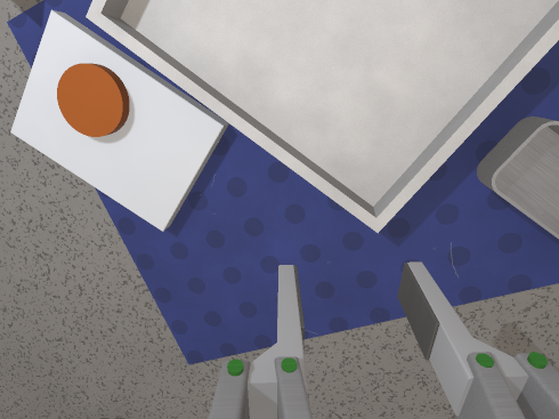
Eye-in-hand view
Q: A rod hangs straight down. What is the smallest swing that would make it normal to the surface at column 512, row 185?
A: 0°
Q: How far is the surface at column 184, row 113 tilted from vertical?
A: 90°
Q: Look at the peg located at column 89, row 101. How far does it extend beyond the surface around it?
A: 9 millimeters
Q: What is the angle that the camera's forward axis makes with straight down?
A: 21°
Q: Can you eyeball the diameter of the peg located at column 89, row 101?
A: 49 millimeters
